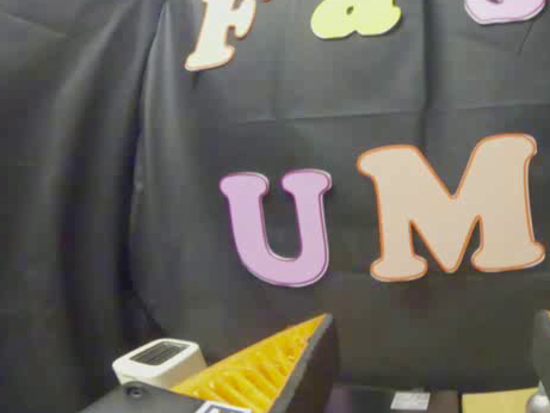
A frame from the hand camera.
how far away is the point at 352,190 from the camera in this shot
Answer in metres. 0.796 metres
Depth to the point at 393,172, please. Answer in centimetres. 74.1 centimetres
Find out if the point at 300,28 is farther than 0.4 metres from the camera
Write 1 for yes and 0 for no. 1
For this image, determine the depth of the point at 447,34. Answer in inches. 27.4 inches
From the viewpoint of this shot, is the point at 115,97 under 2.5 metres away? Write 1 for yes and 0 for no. 1
